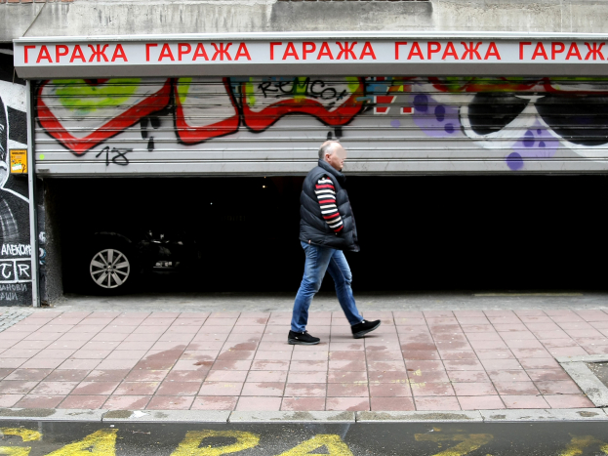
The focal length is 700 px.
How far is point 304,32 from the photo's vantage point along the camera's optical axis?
7800mm

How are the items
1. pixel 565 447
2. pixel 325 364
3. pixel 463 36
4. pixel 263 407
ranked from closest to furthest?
1. pixel 565 447
2. pixel 263 407
3. pixel 325 364
4. pixel 463 36

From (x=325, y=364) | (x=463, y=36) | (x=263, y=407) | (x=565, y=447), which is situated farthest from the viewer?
(x=463, y=36)

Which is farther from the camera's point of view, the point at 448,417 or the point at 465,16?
the point at 465,16

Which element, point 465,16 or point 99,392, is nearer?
point 99,392

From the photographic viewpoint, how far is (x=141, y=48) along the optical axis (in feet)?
25.5

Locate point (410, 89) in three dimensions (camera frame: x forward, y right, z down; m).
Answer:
(8.07, 1.23, -1.60)

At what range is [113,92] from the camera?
26.8 ft

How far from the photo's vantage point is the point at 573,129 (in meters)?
8.03

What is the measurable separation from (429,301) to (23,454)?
535cm

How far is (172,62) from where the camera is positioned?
306 inches

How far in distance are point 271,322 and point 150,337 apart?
130 centimetres

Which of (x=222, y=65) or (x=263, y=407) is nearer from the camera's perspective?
(x=263, y=407)

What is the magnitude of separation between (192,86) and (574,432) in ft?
18.2

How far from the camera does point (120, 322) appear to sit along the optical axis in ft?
25.2

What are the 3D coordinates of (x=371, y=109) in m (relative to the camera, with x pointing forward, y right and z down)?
(8.12, 0.78, -1.37)

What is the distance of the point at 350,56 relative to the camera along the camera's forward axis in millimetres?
7655

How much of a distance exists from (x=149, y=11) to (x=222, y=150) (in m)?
1.77

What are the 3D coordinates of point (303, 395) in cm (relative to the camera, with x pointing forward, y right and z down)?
(530, -1, 126)

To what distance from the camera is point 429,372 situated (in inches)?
228

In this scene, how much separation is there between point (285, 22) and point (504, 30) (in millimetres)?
2477

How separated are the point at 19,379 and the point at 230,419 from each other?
200 centimetres

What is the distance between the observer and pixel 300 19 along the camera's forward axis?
7.92 meters
